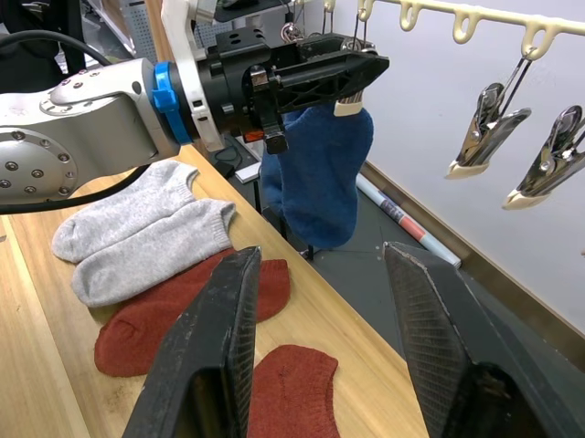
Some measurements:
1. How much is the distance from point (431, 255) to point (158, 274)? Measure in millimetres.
335mm.
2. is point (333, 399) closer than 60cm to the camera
Yes.
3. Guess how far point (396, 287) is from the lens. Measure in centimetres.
9.7cm.
